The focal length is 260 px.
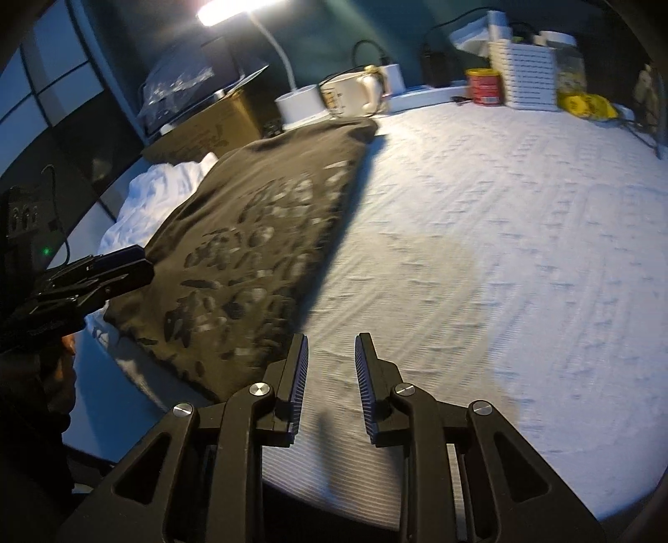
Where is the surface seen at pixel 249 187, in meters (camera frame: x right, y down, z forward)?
(-0.101, -0.106, 0.296)

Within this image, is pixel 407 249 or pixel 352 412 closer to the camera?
pixel 352 412

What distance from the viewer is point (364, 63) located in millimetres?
382

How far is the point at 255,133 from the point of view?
1.476 feet

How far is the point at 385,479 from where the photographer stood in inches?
3.61

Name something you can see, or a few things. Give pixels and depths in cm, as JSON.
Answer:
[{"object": "olive garment", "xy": [259, 234], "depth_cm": 23.2}, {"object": "bare white cloth", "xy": [480, 251], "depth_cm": 15.8}]

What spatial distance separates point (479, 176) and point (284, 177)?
0.212m

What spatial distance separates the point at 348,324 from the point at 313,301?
0.033 meters

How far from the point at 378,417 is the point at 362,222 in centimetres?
17.0

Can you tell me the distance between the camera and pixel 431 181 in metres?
0.222

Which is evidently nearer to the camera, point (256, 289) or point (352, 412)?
point (352, 412)

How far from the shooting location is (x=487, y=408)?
6.1 cm

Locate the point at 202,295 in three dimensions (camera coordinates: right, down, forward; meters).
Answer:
(-0.107, 0.019, 0.195)

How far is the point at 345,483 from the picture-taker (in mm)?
95

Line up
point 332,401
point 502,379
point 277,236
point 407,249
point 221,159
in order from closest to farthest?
point 502,379
point 332,401
point 407,249
point 277,236
point 221,159

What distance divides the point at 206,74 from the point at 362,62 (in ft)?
0.997

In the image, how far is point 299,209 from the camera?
0.767 ft

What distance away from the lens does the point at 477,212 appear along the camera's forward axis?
181 millimetres
